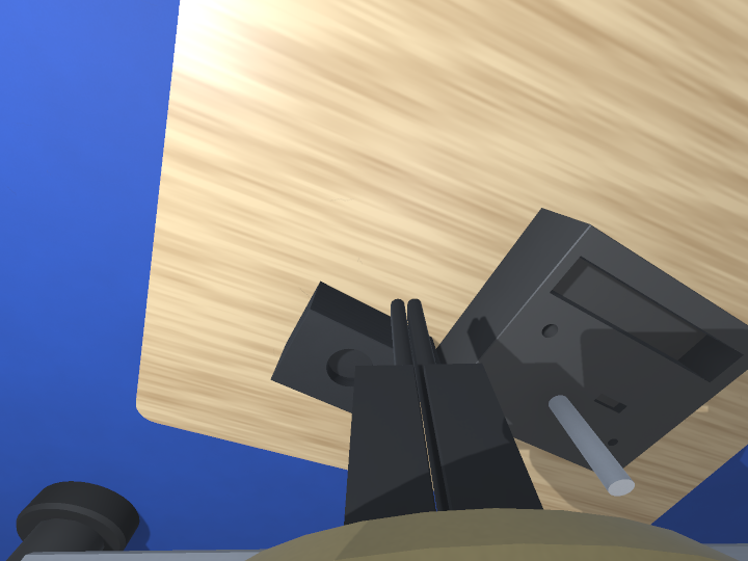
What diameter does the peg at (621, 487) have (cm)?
about 1.1 cm

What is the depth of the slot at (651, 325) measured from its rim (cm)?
about 2.0 cm

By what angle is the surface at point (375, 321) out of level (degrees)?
about 90°

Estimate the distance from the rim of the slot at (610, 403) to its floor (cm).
about 0.4 cm

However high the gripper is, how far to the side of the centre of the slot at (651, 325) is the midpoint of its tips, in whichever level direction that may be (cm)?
about 13.8 cm

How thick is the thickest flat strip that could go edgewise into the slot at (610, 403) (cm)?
about 0.7 cm

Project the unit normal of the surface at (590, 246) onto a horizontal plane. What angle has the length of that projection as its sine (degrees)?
about 0°

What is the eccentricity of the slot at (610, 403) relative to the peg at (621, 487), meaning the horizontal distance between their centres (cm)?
about 3.2 cm

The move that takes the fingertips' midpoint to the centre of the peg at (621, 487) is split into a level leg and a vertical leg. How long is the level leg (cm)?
about 12.8 cm

